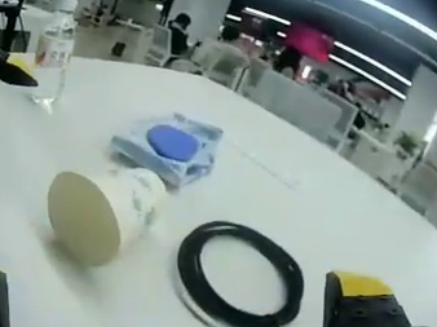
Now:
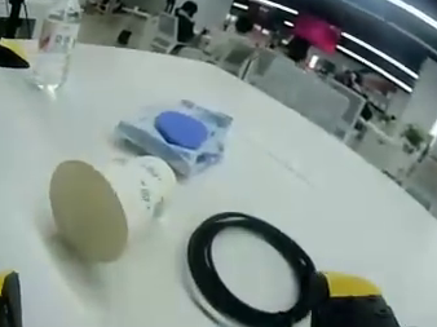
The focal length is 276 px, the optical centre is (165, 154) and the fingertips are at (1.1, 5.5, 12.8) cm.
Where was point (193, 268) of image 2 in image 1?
[183, 273]
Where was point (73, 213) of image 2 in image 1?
[69, 221]
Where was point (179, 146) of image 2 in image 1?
[169, 159]
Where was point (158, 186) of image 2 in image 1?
[149, 196]
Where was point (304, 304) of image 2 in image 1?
[291, 307]
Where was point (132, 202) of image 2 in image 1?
[124, 211]
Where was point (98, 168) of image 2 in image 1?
[93, 179]
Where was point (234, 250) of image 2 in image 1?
[223, 256]
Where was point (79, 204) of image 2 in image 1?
[75, 213]
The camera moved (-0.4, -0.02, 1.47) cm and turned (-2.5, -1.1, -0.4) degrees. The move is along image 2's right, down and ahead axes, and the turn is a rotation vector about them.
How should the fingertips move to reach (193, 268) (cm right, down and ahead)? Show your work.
Same point in image 1: (183, 273)
Lens distortion: too large to triangulate
Depth by eye ≈ 20.3 cm
Right of the camera ≈ 2.2 cm
Down from the camera ≈ 9.0 cm
From the fingertips = (right, down, depth) − fingertips = (2.2, 9.0, 20.3) − (1.1, 5.5, 12.8) = (1.1, 3.5, 7.5) cm
If I closed now, would that point be between the fingertips? no
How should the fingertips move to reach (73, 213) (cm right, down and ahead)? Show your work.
Same point in image 1: (69, 221)
Lens distortion: small
Corrected for the turn = (69, 221) rotated by (2.5, 1.1, 0.4) degrees = (75, 207)
Disparity in y = 207 − 213 = -6 px, too small to triangulate
Depth by eye ≈ 18.2 cm
Right of the camera ≈ -6.5 cm
Down from the camera ≈ 4.2 cm
From the fingertips = (right, down, depth) − fingertips = (-6.5, 4.2, 18.2) − (1.1, 5.5, 12.8) = (-7.6, -1.3, 5.4) cm
If I closed now, would that point be between the fingertips? no
